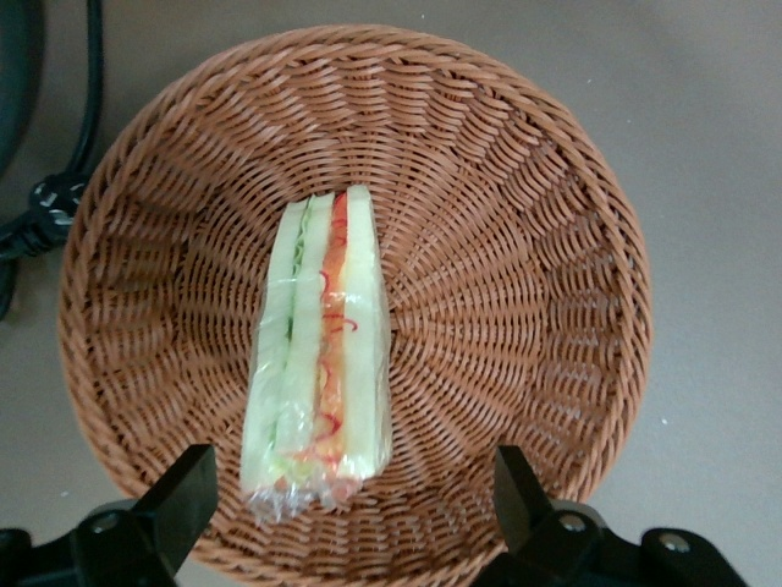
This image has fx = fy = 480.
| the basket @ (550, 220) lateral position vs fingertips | 10 cm to the right. |
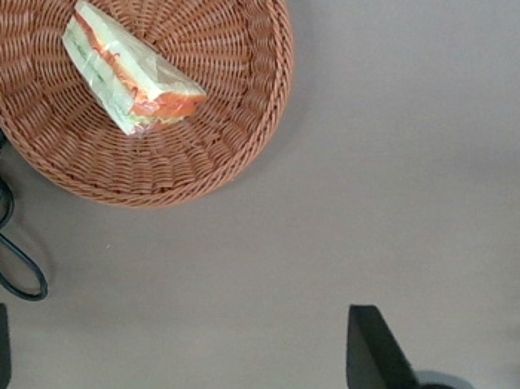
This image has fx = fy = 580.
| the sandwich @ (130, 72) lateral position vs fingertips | 7 cm to the left. |
